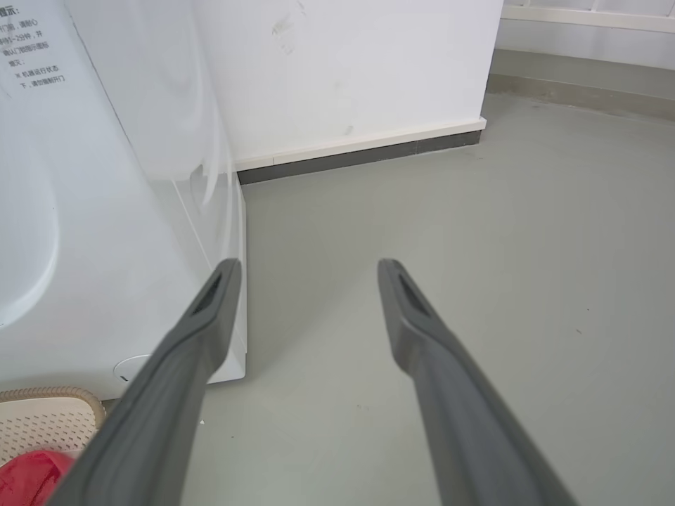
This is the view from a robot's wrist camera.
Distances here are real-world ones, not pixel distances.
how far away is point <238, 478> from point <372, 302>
35.5cm

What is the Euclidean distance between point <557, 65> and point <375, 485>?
146.5cm

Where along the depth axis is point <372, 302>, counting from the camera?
65.7cm

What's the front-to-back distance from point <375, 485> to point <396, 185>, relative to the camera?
46.5cm

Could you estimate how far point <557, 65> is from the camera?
127.0cm

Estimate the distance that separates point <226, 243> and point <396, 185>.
52.4cm

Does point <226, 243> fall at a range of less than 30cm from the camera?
No

